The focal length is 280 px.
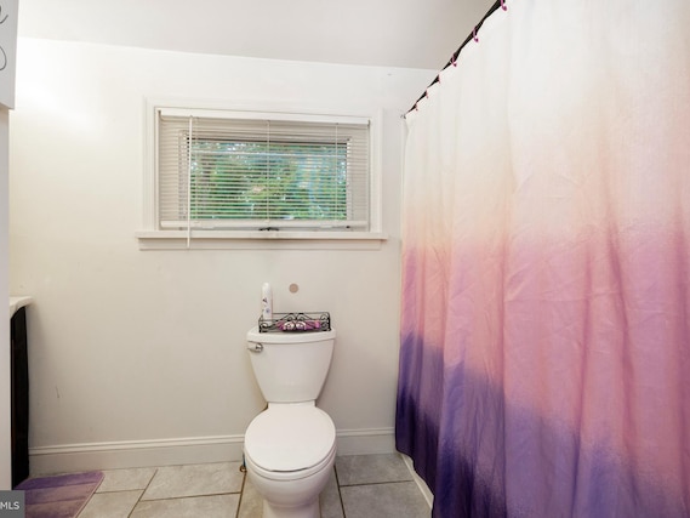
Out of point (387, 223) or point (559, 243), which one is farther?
point (387, 223)

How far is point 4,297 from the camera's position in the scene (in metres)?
0.70

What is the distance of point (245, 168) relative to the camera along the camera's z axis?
1442mm

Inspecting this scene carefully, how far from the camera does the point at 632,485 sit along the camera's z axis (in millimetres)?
535

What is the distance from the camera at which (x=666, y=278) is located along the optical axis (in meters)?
0.48

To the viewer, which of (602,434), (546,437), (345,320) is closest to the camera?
(602,434)

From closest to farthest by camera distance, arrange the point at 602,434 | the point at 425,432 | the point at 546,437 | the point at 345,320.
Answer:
the point at 602,434, the point at 546,437, the point at 425,432, the point at 345,320

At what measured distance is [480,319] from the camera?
88cm

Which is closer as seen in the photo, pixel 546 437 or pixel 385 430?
pixel 546 437

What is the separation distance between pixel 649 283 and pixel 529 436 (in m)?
0.43

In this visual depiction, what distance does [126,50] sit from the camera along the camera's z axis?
51.6 inches

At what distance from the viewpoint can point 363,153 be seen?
61.0 inches

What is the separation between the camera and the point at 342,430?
4.99 feet

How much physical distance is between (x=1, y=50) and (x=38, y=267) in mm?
1047

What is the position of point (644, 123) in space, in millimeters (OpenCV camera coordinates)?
(497, -227, 498)

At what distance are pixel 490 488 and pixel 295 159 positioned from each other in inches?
60.2

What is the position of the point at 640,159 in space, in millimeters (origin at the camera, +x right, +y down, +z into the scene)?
(493, -167, 500)

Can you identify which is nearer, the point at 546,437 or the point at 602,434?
the point at 602,434

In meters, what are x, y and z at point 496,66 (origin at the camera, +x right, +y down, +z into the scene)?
(0.42, -0.54, 0.80)

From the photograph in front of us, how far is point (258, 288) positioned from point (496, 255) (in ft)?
3.60

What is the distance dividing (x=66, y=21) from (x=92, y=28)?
0.09 m

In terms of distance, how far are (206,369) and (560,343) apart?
4.85ft

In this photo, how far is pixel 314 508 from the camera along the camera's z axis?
3.43 ft
